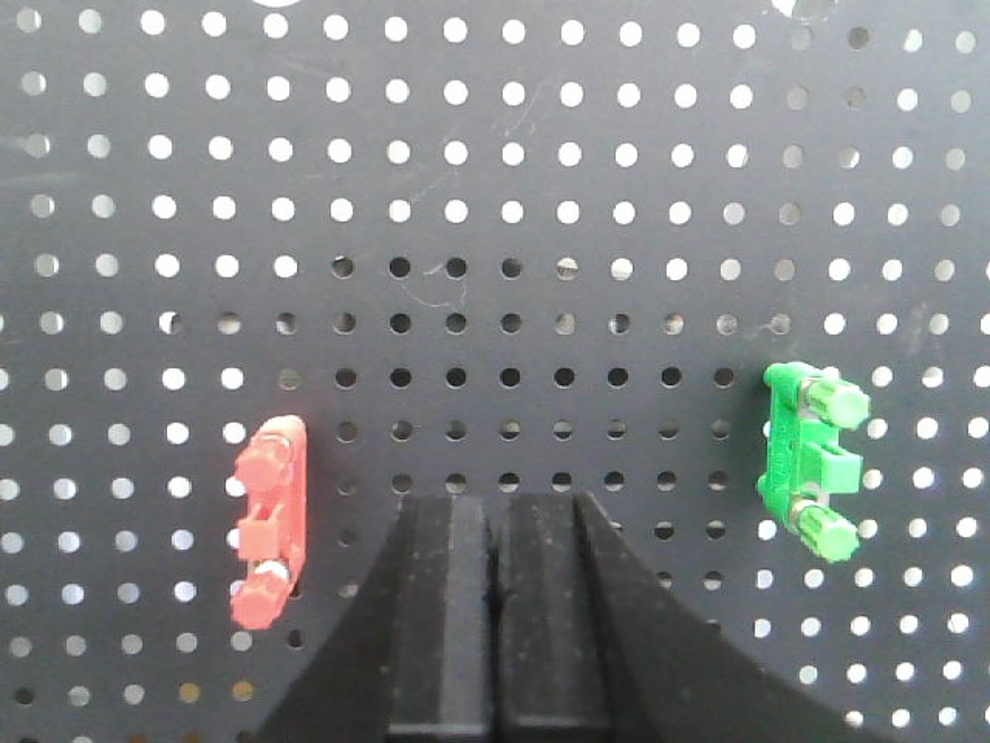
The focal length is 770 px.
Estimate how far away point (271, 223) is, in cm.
21.2
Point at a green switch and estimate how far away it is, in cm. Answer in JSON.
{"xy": [812, 463], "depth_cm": 20.1}
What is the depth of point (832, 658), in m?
0.242
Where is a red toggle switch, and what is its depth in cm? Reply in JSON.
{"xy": [271, 517], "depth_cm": 19.5}
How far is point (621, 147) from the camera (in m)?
0.216
